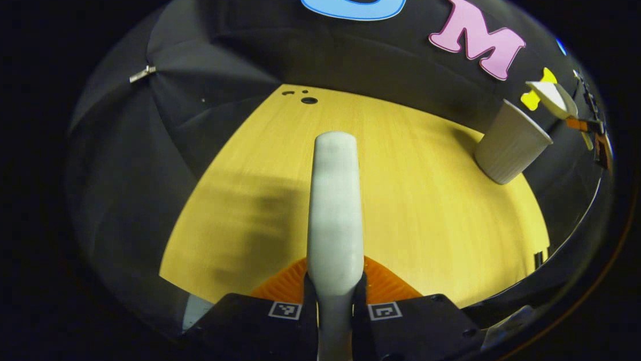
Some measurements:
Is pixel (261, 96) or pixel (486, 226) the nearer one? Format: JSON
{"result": "pixel (486, 226)"}

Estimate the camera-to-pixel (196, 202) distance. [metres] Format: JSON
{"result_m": 0.261}

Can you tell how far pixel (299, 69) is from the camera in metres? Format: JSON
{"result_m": 0.514}

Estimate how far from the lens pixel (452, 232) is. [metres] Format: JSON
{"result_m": 0.266}

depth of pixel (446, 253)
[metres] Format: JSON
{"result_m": 0.238}

